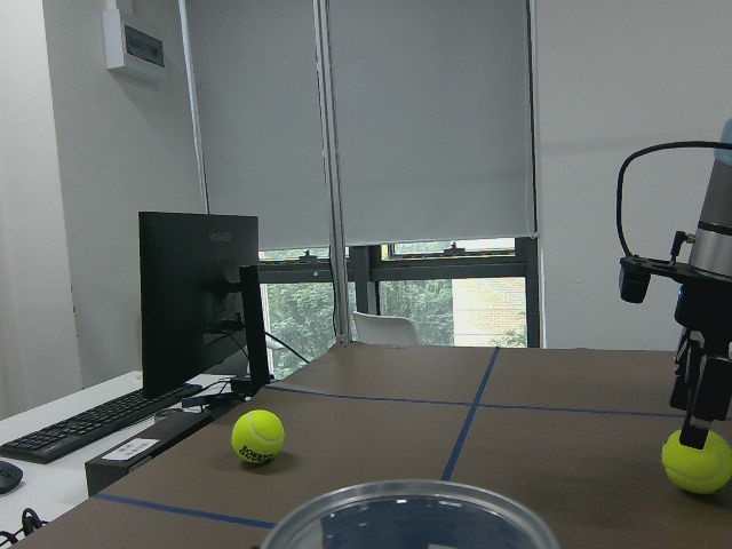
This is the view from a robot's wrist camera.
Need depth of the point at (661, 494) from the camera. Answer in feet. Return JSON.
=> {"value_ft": 1.9}
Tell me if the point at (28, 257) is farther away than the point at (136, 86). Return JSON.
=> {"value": false}
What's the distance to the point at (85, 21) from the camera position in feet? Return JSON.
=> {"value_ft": 7.1}
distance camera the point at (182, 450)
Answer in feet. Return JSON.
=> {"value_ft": 2.5}
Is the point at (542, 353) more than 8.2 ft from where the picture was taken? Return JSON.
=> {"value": false}
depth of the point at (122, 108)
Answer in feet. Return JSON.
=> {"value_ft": 7.7}
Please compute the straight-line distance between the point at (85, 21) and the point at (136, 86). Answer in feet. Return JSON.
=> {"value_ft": 1.1}
